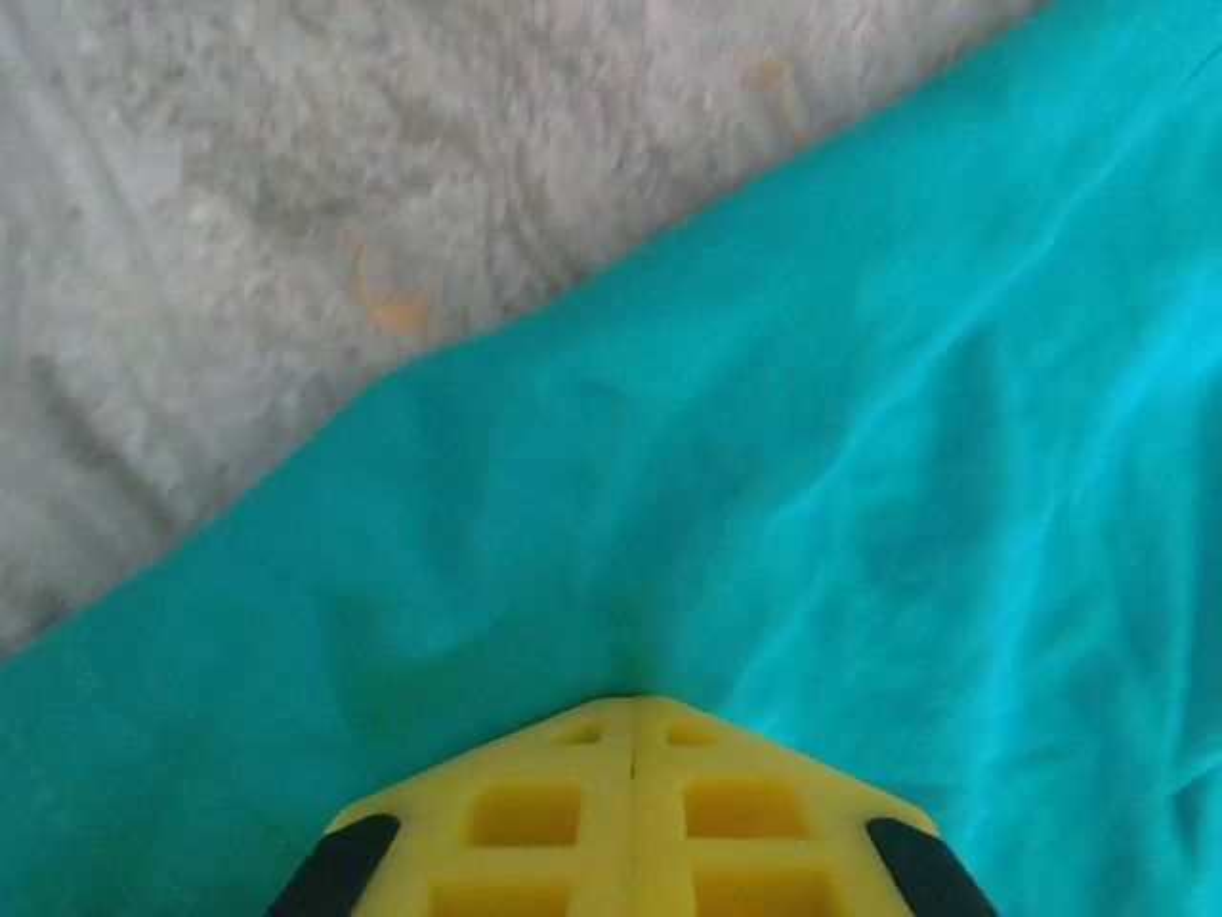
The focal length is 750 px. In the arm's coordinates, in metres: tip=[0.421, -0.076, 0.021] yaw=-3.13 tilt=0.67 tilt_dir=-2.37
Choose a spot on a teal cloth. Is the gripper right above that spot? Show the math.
Teal cloth: at (850, 476)
Going straight down, the gripper lands at: (630, 741)
Gap right in the picture: about 0.035 m
Gap up in the picture: about 0.033 m
Picture right, in the arm's axes = (cos(yaw), sin(yaw)) = (cos(-3.13), sin(-3.13)) = (-1.000, -0.012)
Picture up, in the arm's axes = (-sin(yaw), cos(yaw)) = (0.012, -1.000)
Move = gap right * picture right + gap up * picture up = 0.035 * (-1.000, -0.012) + 0.033 * (0.012, -1.000) = (-0.035, -0.033) m
Goal = tip + move = (0.421, -0.076) + (-0.035, -0.033) = (0.386, -0.109) m
Length of the move = sqrt((-0.035)^2 + (-0.033)^2) = 0.048 m
Lined up (within 0.02 m)? 0.048 >= 0.02, so no
